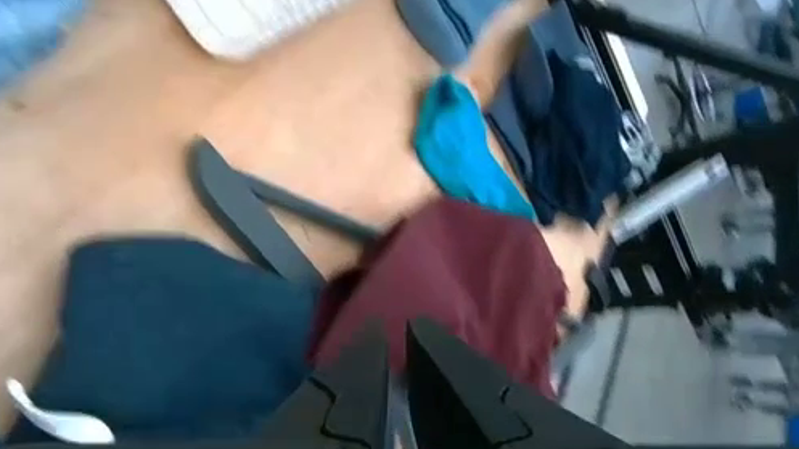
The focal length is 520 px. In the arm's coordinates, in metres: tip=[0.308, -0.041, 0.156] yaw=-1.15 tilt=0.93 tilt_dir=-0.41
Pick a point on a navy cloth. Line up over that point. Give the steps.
Navy cloth: pixel (180, 332)
Going straight down, the gripper lands at: (125, 343)
Offset right in the picture ≈ 0.023 m
Offset up in the picture ≈ 0.006 m
Picture right, in the arm's axes = (cos(yaw), sin(yaw)) = (cos(-1.15), sin(-1.15)) = (0.408, -0.913)
Picture up, in the arm's axes = (-sin(yaw), cos(yaw)) = (0.913, 0.408)
Move = offset right · picture right + offset up · picture up = 0.023 · (0.408, -0.913) + 0.006 · (0.913, 0.408) = (0.015, -0.019) m
Goal = tip + move = (0.308, -0.041) + (0.015, -0.019) = (0.323, -0.060) m
Distance to move = √(0.015² + (-0.019)²) = 0.024 m
Lined up before moving (within 0.02 m)? 0.024 ≥ 0.02, so no
